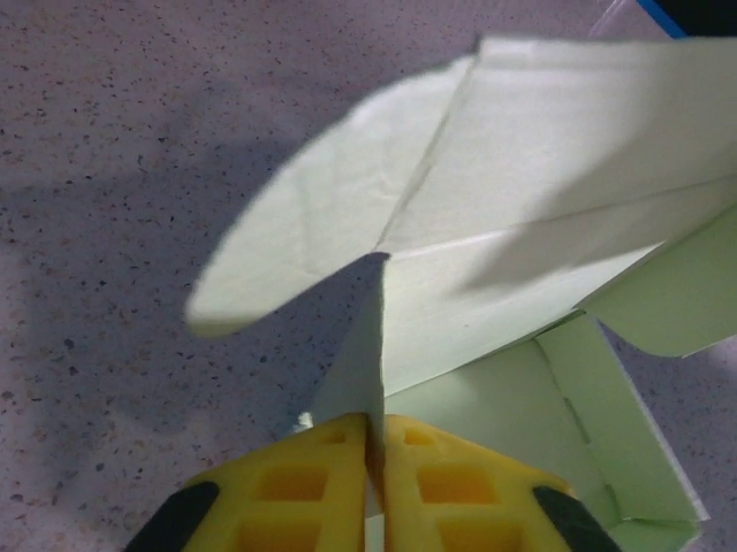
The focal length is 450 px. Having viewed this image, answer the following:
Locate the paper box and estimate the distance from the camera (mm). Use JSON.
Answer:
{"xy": [518, 173], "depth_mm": 68}

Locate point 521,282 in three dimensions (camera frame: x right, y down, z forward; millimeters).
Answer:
(42, 2, 124)

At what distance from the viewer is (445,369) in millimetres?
214

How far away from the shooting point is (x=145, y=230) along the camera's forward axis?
0.218 metres

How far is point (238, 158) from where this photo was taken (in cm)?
25.6

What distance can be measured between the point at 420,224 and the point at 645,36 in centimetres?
61.8

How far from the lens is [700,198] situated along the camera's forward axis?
0.381 feet

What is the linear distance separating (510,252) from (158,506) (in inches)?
6.36

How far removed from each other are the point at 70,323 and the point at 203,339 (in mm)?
54

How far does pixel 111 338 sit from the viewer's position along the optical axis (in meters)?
0.191

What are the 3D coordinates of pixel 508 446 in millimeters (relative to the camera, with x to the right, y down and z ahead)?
(70, 86, 225)

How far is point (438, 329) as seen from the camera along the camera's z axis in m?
0.136

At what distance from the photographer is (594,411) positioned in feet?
0.759

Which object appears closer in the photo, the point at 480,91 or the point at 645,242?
the point at 480,91

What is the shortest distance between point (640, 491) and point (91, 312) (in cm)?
26.9

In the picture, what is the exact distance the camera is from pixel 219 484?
6.3 centimetres

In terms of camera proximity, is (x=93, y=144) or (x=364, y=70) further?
(x=364, y=70)

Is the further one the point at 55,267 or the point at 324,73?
the point at 324,73
